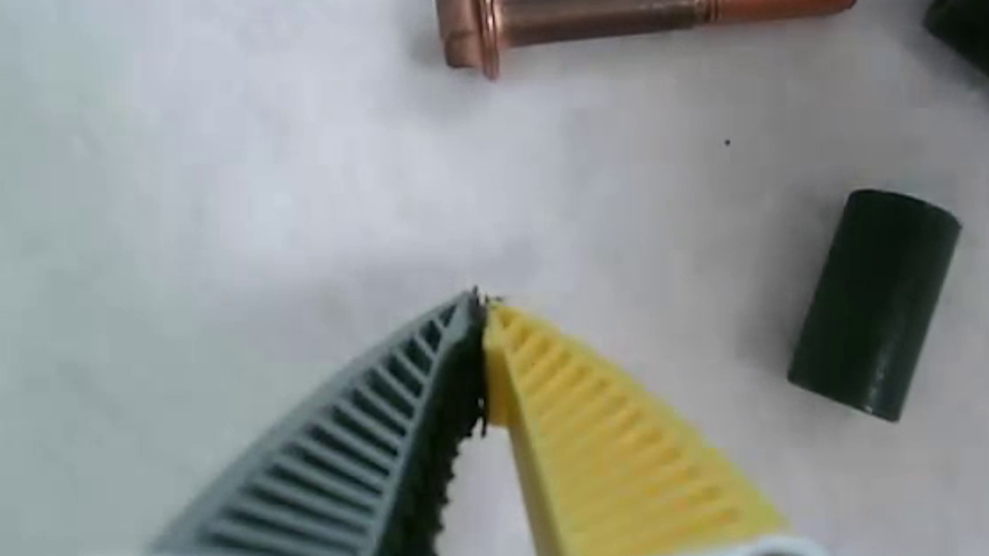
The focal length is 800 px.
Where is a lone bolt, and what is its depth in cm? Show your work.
Location: (649, 13)
Edge pixels: (438, 21), (800, 18)
Size in the image = √((800 - 438)² + (21 - 18)²) = 362 px
Actual size ≈ 6.4 cm
Depth = focal length × actual size / size in the image = 800 × 6.4 / 362 = 14.1 cm
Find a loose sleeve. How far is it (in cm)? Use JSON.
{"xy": [876, 301], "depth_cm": 12.5}
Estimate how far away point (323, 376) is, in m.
0.139
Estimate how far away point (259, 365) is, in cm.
14.0
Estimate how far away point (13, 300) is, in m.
0.144
